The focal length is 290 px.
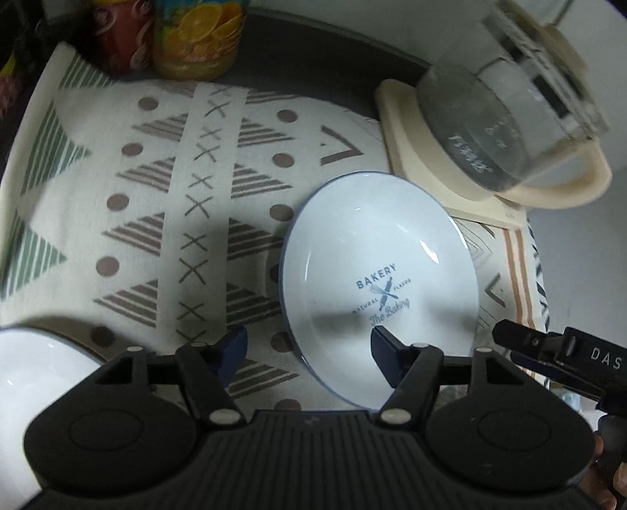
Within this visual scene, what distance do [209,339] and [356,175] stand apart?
15.5 cm

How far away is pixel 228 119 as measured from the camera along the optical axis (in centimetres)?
21.9

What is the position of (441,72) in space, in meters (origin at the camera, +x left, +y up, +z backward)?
(-0.117, 0.173, -0.206)

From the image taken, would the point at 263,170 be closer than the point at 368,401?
No

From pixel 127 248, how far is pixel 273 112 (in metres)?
0.166

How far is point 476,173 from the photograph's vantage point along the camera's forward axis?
0.737ft

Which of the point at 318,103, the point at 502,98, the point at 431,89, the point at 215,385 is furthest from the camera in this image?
the point at 318,103

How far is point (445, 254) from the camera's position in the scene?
240 mm

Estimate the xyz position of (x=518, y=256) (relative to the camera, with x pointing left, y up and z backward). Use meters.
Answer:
(-0.282, 0.008, -0.327)

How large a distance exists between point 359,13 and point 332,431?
1.181 ft

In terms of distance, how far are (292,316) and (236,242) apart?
6.7 cm

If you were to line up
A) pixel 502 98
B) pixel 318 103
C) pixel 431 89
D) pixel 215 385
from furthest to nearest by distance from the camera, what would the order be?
1. pixel 318 103
2. pixel 431 89
3. pixel 502 98
4. pixel 215 385

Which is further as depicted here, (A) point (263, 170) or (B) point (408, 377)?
(A) point (263, 170)

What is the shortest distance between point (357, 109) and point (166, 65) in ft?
0.632

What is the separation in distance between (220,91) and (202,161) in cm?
7.8

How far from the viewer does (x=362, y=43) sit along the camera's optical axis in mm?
262

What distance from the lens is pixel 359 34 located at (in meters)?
0.260

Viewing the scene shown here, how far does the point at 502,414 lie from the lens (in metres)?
0.053

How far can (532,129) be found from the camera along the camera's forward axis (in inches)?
6.38

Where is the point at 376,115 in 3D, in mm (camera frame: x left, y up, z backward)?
(-68, 156, -278)

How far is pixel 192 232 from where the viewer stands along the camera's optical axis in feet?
0.620

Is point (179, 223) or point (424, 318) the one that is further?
point (424, 318)

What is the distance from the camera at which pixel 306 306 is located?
19.8cm
